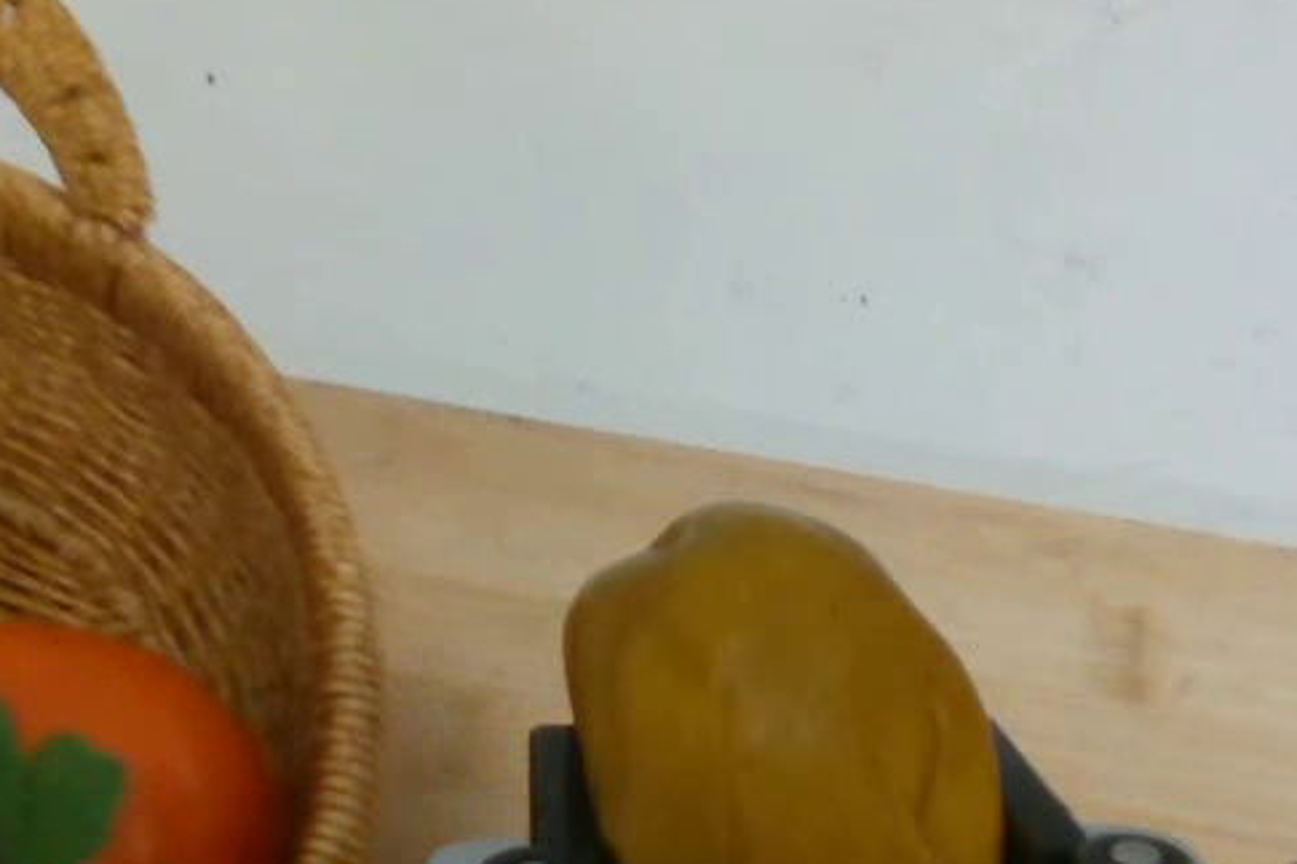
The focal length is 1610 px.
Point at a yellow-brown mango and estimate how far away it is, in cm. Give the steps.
Location: (798, 785)
Edges: (600, 821), (996, 757)
Span in the image = √((996 − 600)² + (821 − 757)²) = 401 px
Actual span ≈ 4.1 cm
Distance = focal length × actual span / span in the image = 1610 × 4.1 / 401 = 16.5 cm
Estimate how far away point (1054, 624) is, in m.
0.363
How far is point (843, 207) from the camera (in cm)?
41.8
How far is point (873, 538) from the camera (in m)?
0.370
